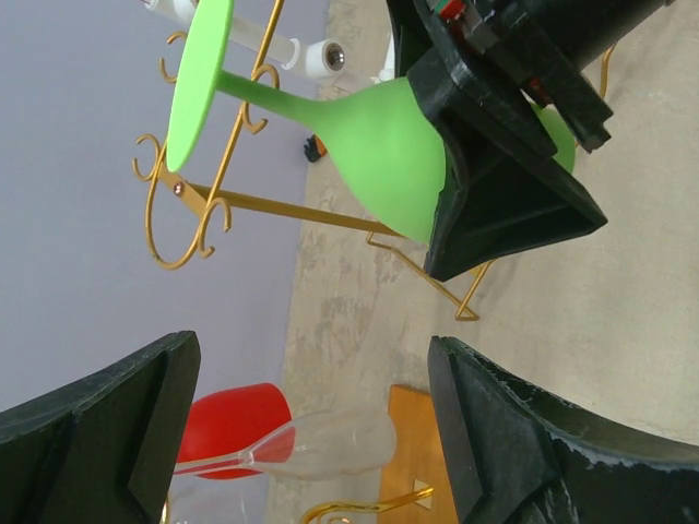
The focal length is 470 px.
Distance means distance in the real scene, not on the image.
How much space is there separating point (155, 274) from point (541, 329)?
0.465 m

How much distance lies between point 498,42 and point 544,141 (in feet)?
0.108

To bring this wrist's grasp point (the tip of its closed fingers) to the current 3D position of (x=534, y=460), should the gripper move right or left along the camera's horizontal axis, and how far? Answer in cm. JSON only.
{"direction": "right", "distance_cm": 4.1}

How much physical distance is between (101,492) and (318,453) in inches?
11.92

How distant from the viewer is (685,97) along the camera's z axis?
0.391 metres

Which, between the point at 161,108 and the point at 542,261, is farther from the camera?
the point at 161,108

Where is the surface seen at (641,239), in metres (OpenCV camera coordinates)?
(0.248, -0.019, 0.402)

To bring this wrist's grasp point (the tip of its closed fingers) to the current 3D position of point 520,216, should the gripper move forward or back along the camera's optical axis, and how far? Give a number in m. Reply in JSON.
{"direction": "forward", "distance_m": 0.039}

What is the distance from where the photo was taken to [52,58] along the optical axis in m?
0.512

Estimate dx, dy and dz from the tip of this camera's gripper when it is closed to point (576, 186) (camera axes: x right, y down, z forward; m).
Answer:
(0.094, -0.053, 0.024)

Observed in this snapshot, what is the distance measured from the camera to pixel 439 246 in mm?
207

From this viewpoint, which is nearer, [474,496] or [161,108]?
[474,496]

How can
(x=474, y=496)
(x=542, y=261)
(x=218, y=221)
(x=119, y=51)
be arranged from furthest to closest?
1. (x=218, y=221)
2. (x=119, y=51)
3. (x=542, y=261)
4. (x=474, y=496)

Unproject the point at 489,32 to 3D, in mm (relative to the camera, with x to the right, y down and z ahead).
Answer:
(41, -66, 136)

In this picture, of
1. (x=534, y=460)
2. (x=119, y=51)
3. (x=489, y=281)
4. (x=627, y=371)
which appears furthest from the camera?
(x=119, y=51)

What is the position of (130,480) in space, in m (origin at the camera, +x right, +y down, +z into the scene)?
(-0.047, 0.047, 0.098)

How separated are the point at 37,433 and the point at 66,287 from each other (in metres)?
0.544

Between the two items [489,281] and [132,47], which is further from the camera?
[132,47]

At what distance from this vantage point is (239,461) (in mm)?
321

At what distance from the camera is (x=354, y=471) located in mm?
387

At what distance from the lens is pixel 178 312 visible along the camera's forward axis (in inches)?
24.72

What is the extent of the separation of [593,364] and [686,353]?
7.0 centimetres

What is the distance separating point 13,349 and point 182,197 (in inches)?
14.49

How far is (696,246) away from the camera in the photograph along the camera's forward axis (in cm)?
37.4

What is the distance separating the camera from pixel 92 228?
0.551 metres

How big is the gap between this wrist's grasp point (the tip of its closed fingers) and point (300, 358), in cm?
57.6

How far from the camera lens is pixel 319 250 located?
0.703 m
